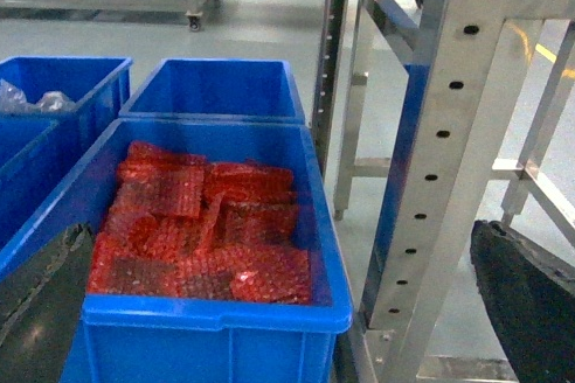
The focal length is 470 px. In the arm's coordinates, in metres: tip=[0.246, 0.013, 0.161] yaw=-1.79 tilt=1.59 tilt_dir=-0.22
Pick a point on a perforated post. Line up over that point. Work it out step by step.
Perforated post: pixel (434, 185)
Going straight down, the gripper lands: below the image
Gap right in the image ≈ 0.180 m
Gap up in the image ≈ 0.301 m
Image right, in the arm's axes = (cos(yaw), sin(yaw)) = (cos(-1.79), sin(-1.79)) = (-0.217, -0.976)
Image up, in the arm's axes = (-sin(yaw), cos(yaw)) = (0.976, -0.217)
Move = gap right · image right + gap up · image up = 0.180 · (-0.217, -0.976) + 0.301 · (0.976, -0.217) = (0.255, -0.241) m
Target = tip + move = (0.246, 0.013) + (0.255, -0.241) = (0.501, -0.228) m
Length of the move = √(0.255² + (-0.241)²) = 0.351 m
Lined up to begin with (within 0.02 m)? 0.351 ≥ 0.02, so no
